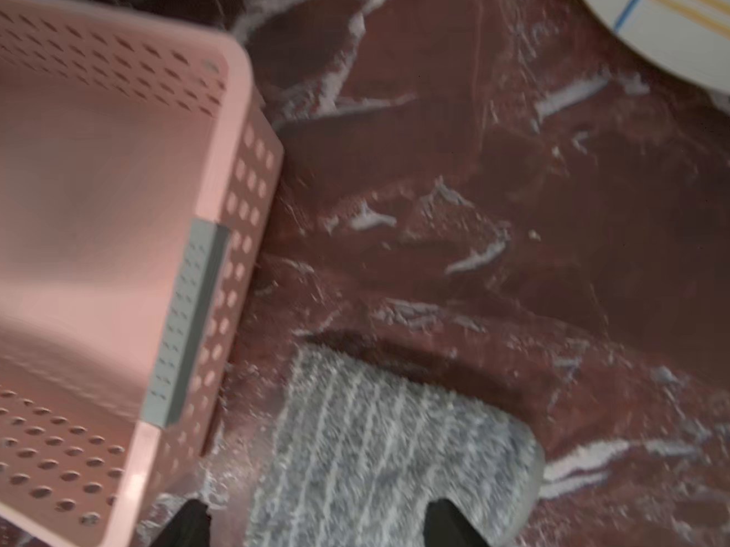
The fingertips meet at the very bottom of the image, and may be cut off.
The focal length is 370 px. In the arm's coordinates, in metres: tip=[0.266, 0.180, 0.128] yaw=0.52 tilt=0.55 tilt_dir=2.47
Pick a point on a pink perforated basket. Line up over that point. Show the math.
Pink perforated basket: pixel (82, 209)
Spot straight below the gripper: (357, 426)
Offset right in the picture ≈ -0.193 m
Offset up in the picture ≈ 0.118 m
Picture right, in the arm's axes = (cos(yaw), sin(yaw)) = (cos(0.52), sin(0.52)) = (0.868, 0.497)
Picture up, in the arm's axes = (-sin(yaw), cos(yaw)) = (-0.497, 0.868)
Move = offset right × picture right + offset up × picture up = -0.193 × (0.868, 0.497) + 0.118 × (-0.497, 0.868) = (-0.226, 0.007) m
Goal = tip + move = (0.266, 0.180) + (-0.226, 0.007) = (0.040, 0.187) m
Distance to move = √((-0.226)² + 0.007²) = 0.226 m
Lined up already (within 0.02 m)? 0.226 ≥ 0.02, so no
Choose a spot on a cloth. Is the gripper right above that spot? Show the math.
Cloth: pixel (367, 439)
Spot straight below the gripper: (357, 426)
Offset right in the picture ≈ 0.005 m
Offset up in the picture ≈ -0.005 m
Picture right, in the arm's axes = (cos(yaw), sin(yaw)) = (cos(0.52), sin(0.52)) = (0.868, 0.497)
Picture up, in the arm's axes = (-sin(yaw), cos(yaw)) = (-0.497, 0.868)
Move = offset right × picture right + offset up × picture up = 0.005 × (0.868, 0.497) + (-0.005) × (-0.497, 0.868) = (0.007, -0.002) m
Goal = tip + move = (0.266, 0.180) + (0.007, -0.002) = (0.273, 0.178) m
Distance to move = √(0.007² + (-0.002)²) = 0.007 m
Lined up (within 0.02 m)? 0.007 < 0.02, so yes
